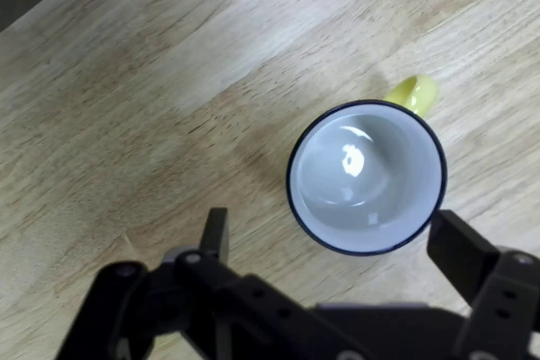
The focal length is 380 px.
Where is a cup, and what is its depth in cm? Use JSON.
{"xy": [366, 177], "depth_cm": 30.3}
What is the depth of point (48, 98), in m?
0.309
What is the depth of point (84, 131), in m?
0.312
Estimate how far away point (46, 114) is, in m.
0.311
